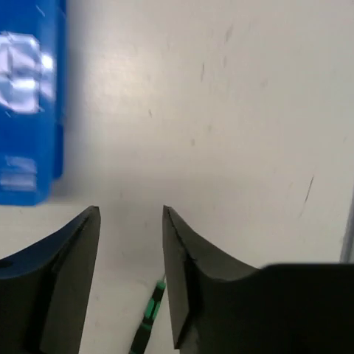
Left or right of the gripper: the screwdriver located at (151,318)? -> right
